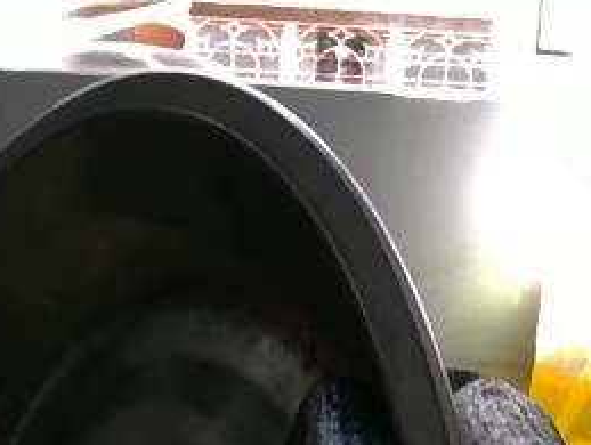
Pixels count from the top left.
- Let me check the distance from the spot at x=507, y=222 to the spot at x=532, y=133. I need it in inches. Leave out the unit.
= 2.1
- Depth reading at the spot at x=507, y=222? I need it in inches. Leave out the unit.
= 21.3
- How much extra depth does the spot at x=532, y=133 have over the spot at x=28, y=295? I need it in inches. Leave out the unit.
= 13.8
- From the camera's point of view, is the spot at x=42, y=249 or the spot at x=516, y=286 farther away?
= spot at x=516, y=286
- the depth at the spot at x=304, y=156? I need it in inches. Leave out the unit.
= 4.2
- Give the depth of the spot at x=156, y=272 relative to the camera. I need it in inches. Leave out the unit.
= 6.7
